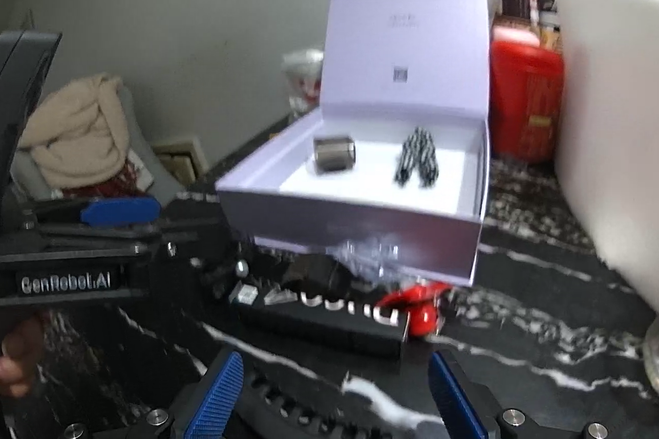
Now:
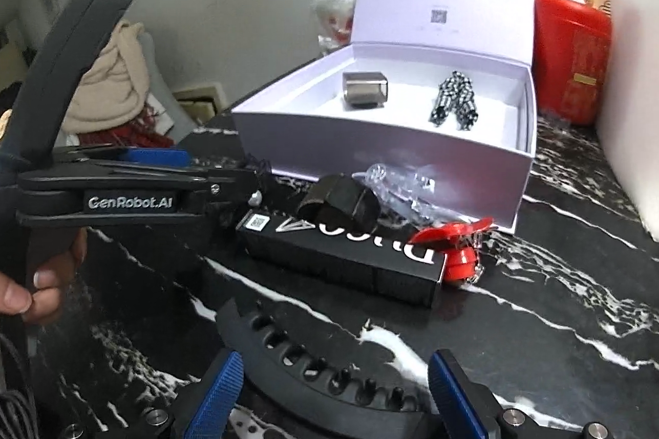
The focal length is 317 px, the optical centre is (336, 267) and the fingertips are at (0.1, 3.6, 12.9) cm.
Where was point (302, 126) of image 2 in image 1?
[278, 203]
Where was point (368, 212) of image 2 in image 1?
[342, 280]
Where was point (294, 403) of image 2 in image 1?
out of view
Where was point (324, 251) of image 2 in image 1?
[307, 319]
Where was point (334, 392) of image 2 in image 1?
[323, 434]
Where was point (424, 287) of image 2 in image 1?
[392, 344]
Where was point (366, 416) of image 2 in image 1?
out of view
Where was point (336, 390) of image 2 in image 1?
[325, 432]
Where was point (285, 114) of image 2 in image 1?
[263, 193]
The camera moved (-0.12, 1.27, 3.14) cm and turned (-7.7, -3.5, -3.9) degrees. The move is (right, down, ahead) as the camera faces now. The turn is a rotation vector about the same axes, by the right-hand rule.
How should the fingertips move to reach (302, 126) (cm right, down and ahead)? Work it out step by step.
Same point in image 1: (278, 203)
Lens distortion: too large to triangulate
Depth by eye ≈ 20.3 cm
Right of the camera ≈ -2.3 cm
Down from the camera ≈ -9.8 cm
Offset = (right, down, depth) − fingertips = (-2.3, -9.8, 20.3) − (0.1, 3.6, 12.9) = (-2.4, -13.4, 7.4) cm
Is that point where the fingertips would close? no
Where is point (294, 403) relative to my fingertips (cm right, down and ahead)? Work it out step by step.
Same point in image 1: out of view, so can't triangulate
Depth by eye ≈ 12.1 cm
Right of the camera ≈ -1.7 cm
Down from the camera ≈ 5.6 cm
Offset = (right, down, depth) − fingertips = (-1.7, 5.6, 12.1) − (0.1, 3.6, 12.9) = (-1.8, 2.0, -0.8) cm
Is that point where the fingertips would close? maybe
